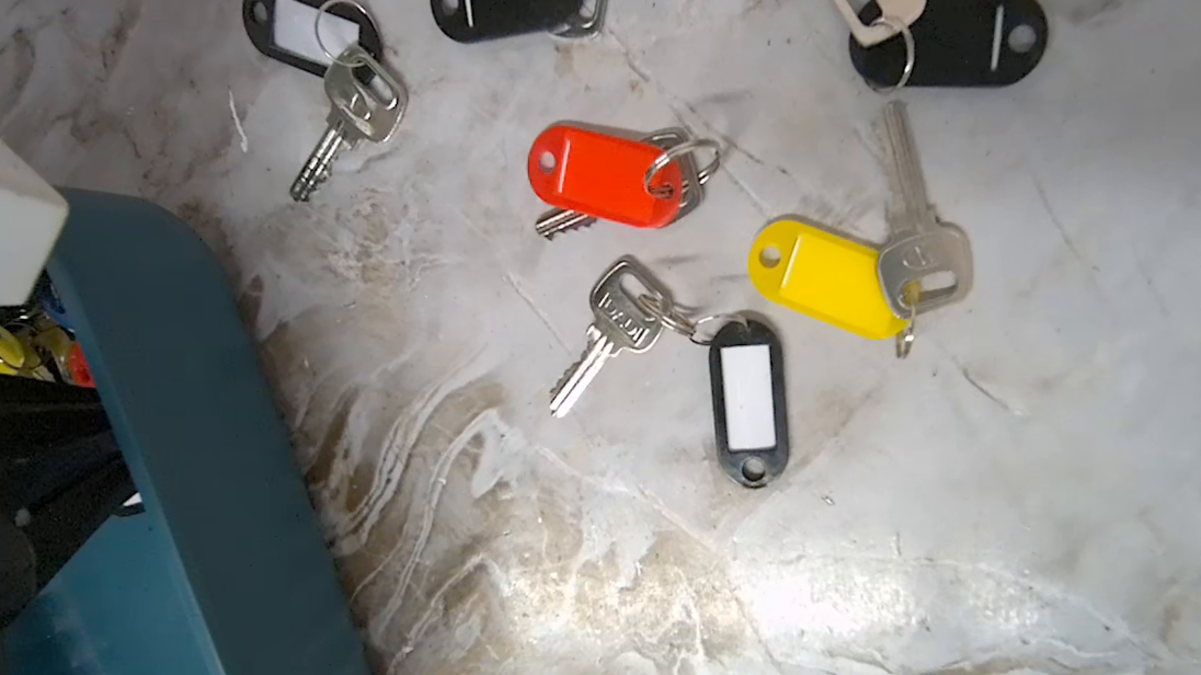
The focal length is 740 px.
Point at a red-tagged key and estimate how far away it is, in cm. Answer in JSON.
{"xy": [591, 168], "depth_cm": 21.7}
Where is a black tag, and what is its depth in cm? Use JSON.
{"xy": [751, 432], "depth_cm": 22.3}
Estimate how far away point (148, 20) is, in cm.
24.6
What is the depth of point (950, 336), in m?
0.207
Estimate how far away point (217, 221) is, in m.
0.255
